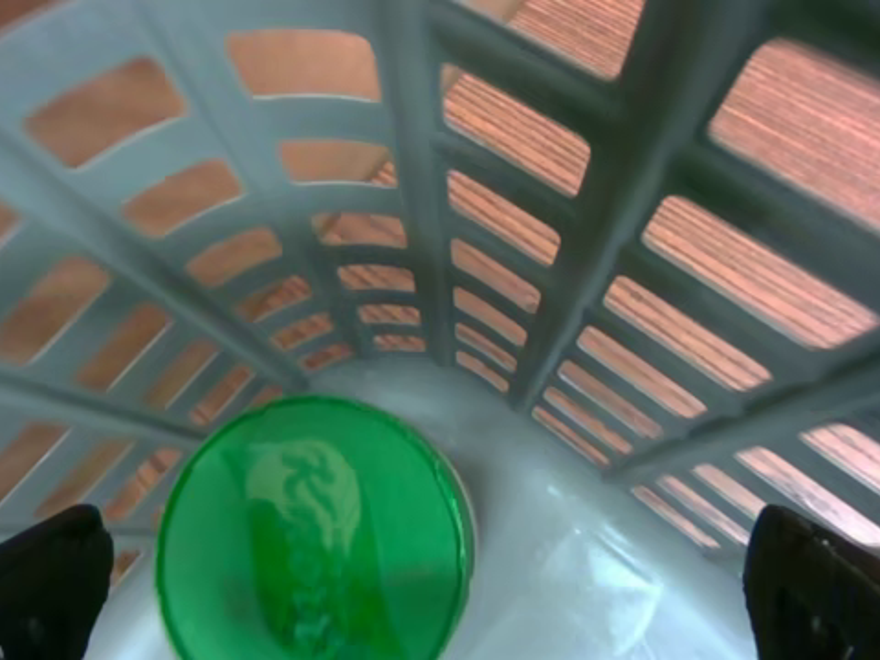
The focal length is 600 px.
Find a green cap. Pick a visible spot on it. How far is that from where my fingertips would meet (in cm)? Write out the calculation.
Where the fingertips would meet: at (395, 542), depth ≈ 9.5 cm
Green cap: at (316, 550), depth ≈ 12.5 cm
Forward = object depth - fingertip depth = 12.5 - 9.5 = 3.0 cm
Right of the fingertips ≈ -1.7 cm
Down from the fingertips ≈ 1.3 cm
Distance = √(forward² + right² + down²) = √(3.0² + (-1.7)² + 1.3²) = 3.7 cm
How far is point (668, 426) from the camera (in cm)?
12.6
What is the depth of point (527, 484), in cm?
20.0
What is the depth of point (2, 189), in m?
0.090
